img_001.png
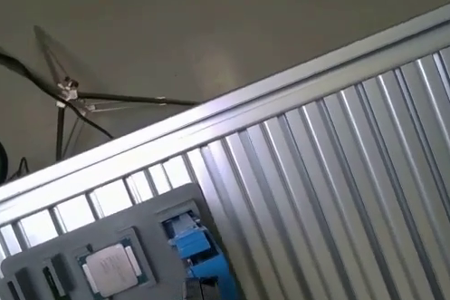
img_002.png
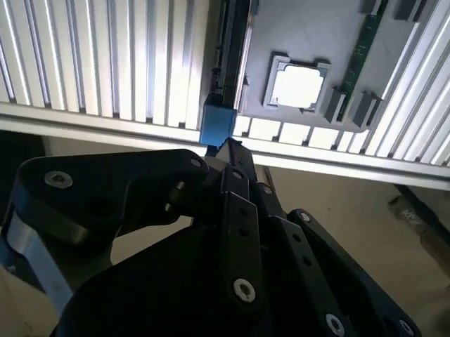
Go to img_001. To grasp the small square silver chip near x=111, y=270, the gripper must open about 5.0 centimeters.
